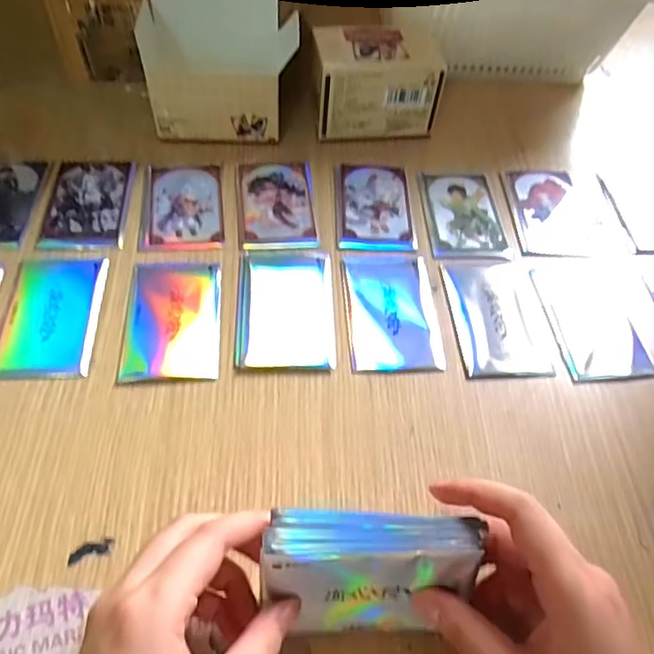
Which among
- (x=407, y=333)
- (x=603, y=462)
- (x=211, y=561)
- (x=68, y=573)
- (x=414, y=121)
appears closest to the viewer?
(x=211, y=561)

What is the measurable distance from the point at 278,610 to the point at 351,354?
166mm

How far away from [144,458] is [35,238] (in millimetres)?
196

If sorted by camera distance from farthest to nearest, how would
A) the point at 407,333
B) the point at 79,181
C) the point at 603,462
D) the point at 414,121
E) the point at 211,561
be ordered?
the point at 414,121 > the point at 79,181 > the point at 407,333 > the point at 603,462 > the point at 211,561

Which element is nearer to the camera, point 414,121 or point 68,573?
point 68,573

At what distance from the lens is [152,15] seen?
0.456 m

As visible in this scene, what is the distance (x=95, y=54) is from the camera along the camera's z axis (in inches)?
19.49

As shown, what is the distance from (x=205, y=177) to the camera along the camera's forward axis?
0.462 metres

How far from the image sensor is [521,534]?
24.4cm

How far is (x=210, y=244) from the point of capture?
422 mm

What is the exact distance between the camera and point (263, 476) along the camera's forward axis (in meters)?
0.325

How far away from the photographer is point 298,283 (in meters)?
0.402

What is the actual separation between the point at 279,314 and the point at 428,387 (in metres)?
0.109

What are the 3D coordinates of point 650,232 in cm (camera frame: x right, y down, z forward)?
(25.8, -7.5, 46.2)

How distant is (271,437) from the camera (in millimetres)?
339

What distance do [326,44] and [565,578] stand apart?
419mm

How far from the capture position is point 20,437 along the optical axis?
0.329 meters

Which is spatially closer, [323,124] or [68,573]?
[68,573]

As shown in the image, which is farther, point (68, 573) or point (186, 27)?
point (186, 27)

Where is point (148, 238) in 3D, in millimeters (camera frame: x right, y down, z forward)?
(-130, -65, 420)

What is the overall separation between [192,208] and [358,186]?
0.434ft

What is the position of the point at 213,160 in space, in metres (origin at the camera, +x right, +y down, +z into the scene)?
(-0.094, -0.137, 0.476)

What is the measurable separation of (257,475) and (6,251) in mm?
244
